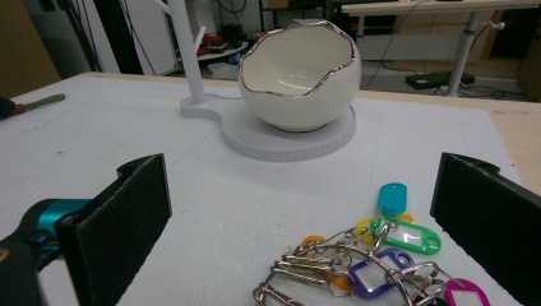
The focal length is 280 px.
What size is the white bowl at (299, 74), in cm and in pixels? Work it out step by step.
Real size ≈ 12.7 cm
Edges: (239, 76), (360, 76)
Size in the image = 360 - 239 = 121 px
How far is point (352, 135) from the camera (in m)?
0.320
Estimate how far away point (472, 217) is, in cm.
7.5
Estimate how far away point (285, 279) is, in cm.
18.3
